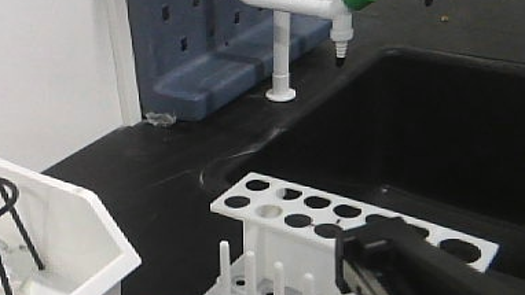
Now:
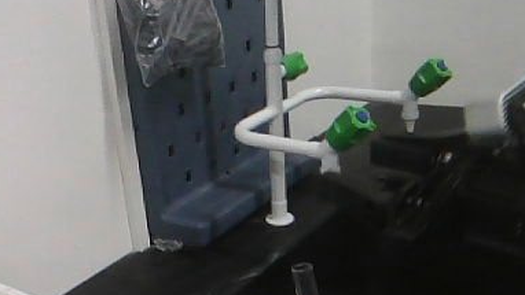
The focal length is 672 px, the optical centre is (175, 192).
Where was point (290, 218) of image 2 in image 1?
[292, 94]
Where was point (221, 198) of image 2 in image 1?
[219, 70]
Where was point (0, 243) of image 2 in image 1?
out of view
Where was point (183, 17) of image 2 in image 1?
out of view
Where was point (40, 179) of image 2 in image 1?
[20, 38]
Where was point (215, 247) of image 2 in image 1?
[210, 122]
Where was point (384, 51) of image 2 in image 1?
out of view
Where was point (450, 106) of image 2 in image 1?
out of view
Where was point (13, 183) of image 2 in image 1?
out of view
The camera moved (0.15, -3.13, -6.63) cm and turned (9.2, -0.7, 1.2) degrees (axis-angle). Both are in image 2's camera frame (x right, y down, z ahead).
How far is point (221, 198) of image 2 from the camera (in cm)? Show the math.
Match in image 1: (219, 70)
Lens distortion: small
Without the rotation = (219, 70) rotated by (-9.2, 0.7, -1.2) degrees = (225, 178)
Shift in y = 178 - 198 = -20 px
Pixels from centre = 178 - 192 = -14 px
Depth = (focal length * move down - pixels from centre * move ahead) / shift = (672 * (-3.13) - (-14) * (-6.63)) / (-20) = (-2103.36 - 92.82) / (-20) = -2196.18 / (-20) = 109.8 cm
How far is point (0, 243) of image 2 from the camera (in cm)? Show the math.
Match in image 1: out of view, so can't triangulate
Depth ~ 85.0 cm
